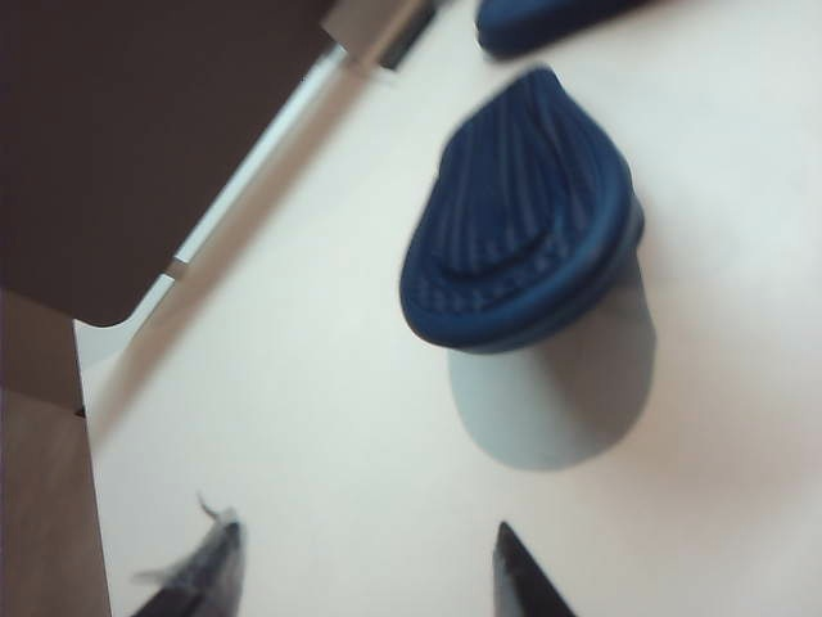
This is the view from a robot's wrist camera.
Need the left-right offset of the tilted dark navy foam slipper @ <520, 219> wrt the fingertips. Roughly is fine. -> Around 0.05 m right.
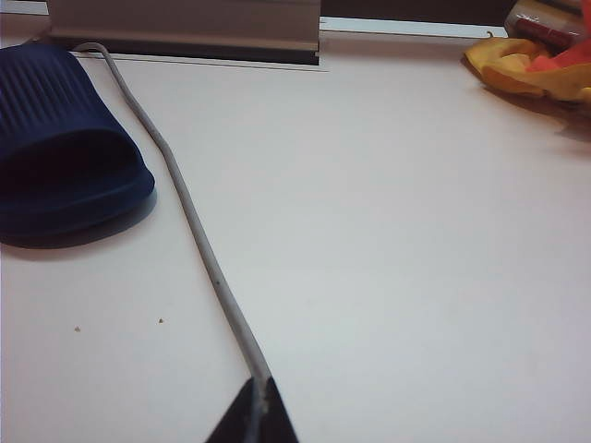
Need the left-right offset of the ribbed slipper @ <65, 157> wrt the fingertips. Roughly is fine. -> Around 0.16 m left.
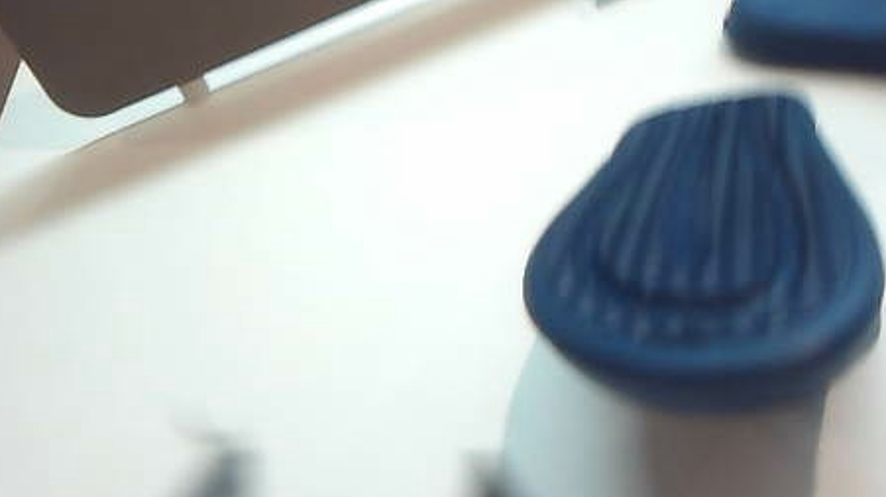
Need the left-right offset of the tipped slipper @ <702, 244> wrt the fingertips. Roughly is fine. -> Around 0.09 m right.
